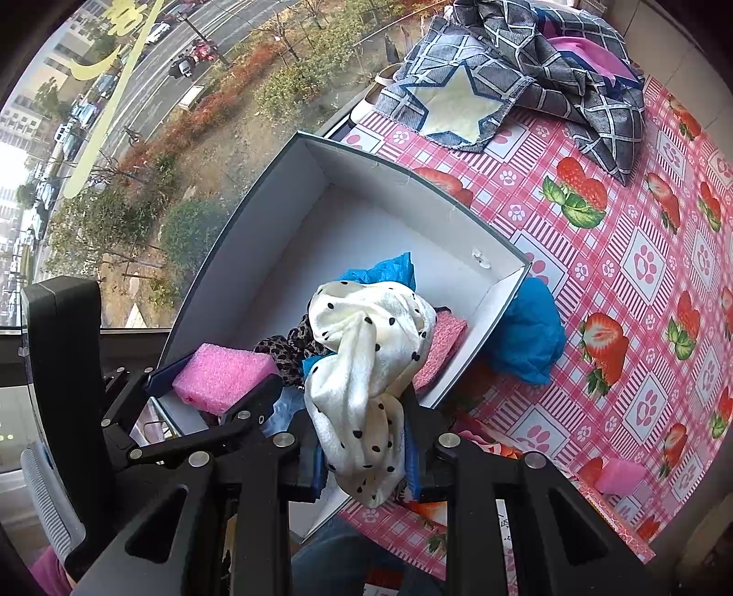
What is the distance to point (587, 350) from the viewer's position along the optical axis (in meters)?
0.23

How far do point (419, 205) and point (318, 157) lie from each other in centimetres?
10.2

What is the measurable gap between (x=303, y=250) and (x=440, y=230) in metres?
0.14

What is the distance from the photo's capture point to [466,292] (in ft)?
0.83

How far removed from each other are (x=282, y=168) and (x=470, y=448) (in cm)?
23.0

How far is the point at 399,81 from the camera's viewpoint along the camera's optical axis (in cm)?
24.8

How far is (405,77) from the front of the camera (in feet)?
0.82

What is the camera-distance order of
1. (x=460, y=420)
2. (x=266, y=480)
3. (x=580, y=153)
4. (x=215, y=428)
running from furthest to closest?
(x=580, y=153) > (x=460, y=420) > (x=215, y=428) > (x=266, y=480)

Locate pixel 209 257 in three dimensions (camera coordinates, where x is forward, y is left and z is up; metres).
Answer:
(0.200, 0.130, 0.045)

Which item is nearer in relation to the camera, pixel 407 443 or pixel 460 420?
pixel 407 443

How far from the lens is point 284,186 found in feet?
0.73

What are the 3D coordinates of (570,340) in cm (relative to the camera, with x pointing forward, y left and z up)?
(23.3, -20.4, -2.8)

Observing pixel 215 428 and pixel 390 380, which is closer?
pixel 390 380

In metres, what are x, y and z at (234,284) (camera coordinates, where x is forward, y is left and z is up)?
(0.248, 0.129, 0.028)

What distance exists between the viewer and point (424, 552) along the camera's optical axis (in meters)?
0.24

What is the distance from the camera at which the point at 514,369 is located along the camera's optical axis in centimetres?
20.3

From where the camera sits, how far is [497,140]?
25.0 centimetres

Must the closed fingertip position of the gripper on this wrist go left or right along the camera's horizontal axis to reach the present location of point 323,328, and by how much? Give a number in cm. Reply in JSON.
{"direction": "left", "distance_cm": 1.8}

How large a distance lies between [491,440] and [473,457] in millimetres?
159

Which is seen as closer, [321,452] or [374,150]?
[321,452]

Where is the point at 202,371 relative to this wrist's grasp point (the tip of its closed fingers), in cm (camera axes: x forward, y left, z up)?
(3.9, 11.6, -0.4)

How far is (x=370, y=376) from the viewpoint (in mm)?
85

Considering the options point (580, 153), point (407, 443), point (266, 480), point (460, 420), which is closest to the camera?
point (266, 480)

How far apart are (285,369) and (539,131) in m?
0.38

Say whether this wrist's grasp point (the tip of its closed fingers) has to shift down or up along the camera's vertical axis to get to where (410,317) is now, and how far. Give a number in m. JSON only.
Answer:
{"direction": "up", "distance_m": 0.035}

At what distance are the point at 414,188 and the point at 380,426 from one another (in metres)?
0.17

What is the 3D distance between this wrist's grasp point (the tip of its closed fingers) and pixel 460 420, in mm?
117
